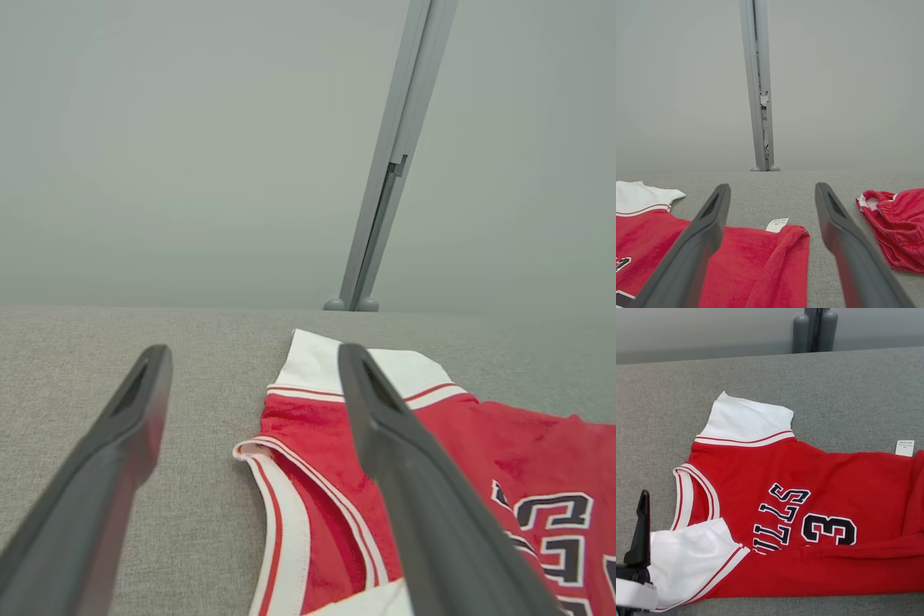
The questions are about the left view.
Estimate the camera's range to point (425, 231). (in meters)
around 0.803 meters
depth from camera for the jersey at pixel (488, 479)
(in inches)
around 10.6 inches
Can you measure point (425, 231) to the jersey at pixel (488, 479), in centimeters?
around 59.7 centimeters
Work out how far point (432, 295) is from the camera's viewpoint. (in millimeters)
around 879 millimeters
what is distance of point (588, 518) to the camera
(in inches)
around 9.8 inches
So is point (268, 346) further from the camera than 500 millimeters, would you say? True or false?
false
